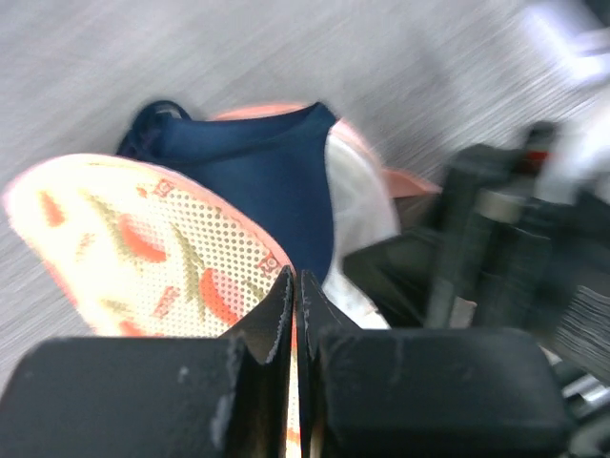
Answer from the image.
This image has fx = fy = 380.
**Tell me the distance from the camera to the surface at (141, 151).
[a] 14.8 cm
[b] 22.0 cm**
b

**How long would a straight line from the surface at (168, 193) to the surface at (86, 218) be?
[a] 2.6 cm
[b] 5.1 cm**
b

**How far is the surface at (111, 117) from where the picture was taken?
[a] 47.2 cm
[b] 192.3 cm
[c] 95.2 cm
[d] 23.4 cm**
d

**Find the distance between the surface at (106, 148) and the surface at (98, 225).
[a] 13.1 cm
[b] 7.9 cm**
b

